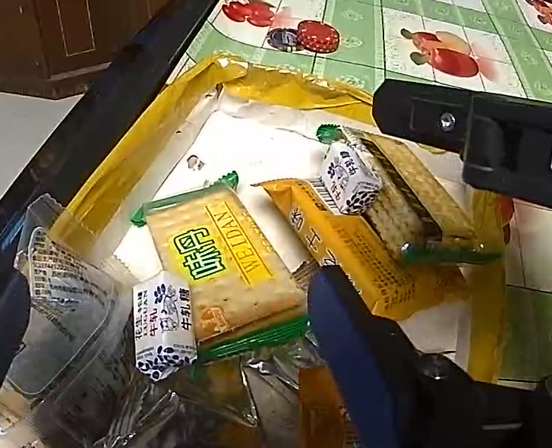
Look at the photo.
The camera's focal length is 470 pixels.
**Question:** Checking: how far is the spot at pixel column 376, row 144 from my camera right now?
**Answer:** 24.5cm

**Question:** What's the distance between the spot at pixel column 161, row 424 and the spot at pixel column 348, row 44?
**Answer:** 34.9cm

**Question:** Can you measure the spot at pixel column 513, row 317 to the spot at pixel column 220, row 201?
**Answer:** 17.4cm

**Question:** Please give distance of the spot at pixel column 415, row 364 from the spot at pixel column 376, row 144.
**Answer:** 17.8cm

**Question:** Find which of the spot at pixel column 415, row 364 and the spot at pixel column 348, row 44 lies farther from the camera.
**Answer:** The spot at pixel column 348, row 44

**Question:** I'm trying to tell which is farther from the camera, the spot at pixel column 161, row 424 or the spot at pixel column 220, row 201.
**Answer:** The spot at pixel column 220, row 201

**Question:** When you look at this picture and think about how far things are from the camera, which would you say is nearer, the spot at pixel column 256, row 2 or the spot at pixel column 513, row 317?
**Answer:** The spot at pixel column 513, row 317

